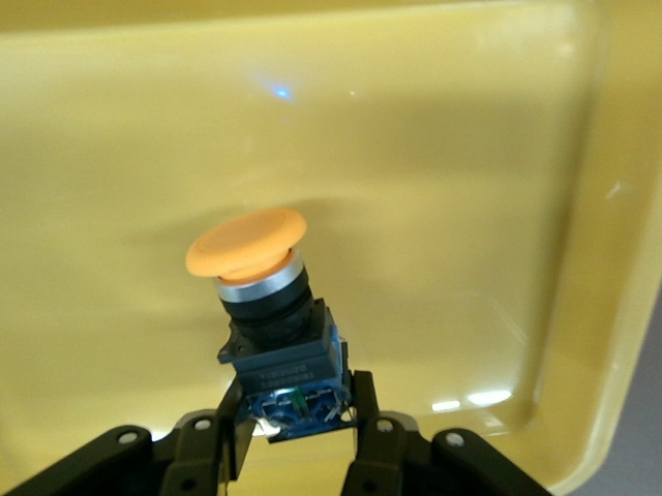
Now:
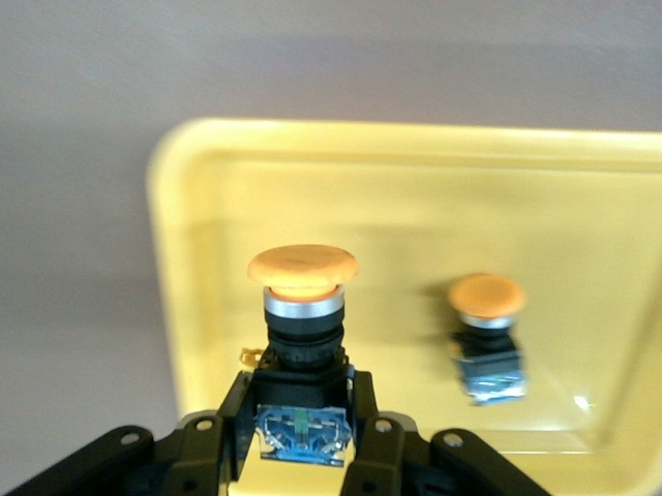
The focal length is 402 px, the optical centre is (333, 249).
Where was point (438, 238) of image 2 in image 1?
[200, 161]
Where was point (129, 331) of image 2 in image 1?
out of view
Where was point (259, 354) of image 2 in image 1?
moved
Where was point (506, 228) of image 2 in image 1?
[303, 133]
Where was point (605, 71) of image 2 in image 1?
out of view
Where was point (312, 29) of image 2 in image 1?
out of view
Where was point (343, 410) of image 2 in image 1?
moved
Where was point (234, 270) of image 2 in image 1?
out of view
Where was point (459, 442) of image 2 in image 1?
on the gripper
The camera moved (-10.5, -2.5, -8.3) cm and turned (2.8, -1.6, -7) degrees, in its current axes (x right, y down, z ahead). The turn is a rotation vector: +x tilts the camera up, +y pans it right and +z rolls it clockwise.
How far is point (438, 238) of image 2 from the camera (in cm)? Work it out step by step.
Same point in image 1: (200, 161)
Lens distortion: small
Without the rotation = (200, 161) rotated by (-2.8, 1.6, 7) degrees = (224, 167)
Disparity in x = 224 − 438 = -214 px
Pixels from centre = 224 − 333 = -109 px
Depth = (focal length × move right − pixels from centre × move ahead) ÷ disparity = (402 × (-10.5) − (-109) × (-8.3)) ÷ (-214) = (-4221 − 904.7) ÷ (-214) = -5125.7 ÷ (-214) = 24.0 cm
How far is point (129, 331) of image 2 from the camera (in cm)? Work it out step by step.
Same point in image 1: out of view, so can't triangulate
Estimated depth ≈ 26.1 cm
